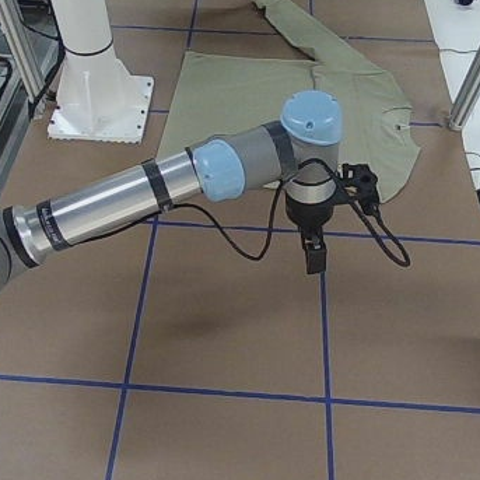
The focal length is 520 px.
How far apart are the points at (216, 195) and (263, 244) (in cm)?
57.9
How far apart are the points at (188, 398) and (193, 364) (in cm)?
7.1
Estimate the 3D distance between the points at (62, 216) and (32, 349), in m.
0.45
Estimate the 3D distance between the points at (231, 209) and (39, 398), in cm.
60.2
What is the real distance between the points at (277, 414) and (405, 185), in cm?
67.8
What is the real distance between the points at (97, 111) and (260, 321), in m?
0.73
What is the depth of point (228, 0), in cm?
181.2
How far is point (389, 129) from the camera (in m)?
1.44
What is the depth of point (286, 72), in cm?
158.3
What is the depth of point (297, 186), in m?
0.72
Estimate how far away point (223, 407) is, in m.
1.00
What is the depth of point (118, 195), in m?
0.75
